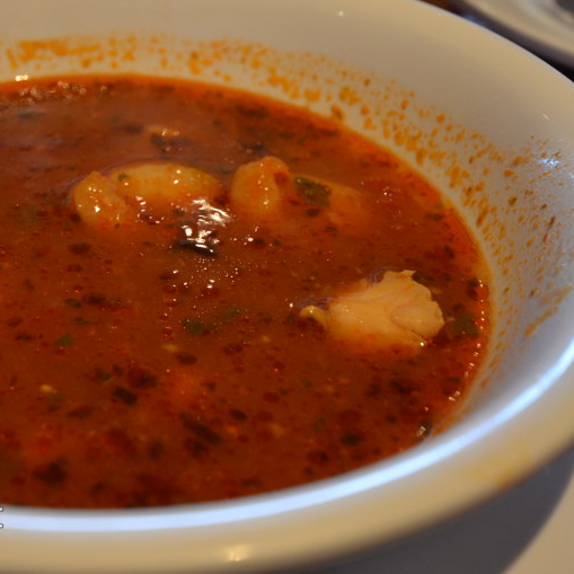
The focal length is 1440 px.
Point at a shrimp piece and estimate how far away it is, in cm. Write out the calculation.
Pixel: (142, 192)
Edge pixels: (72, 201), (219, 182)
Apparent span = sqrt((219 - 72)**2 + (201 - 182)**2) = 148 px
Physical span ~ 2.5 cm
Depth = focal length * physical span / apparent span = 1440 * 2.5 / 148 = 24.3 cm
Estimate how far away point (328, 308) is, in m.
0.218
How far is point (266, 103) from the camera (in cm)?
27.9
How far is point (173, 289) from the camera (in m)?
0.223
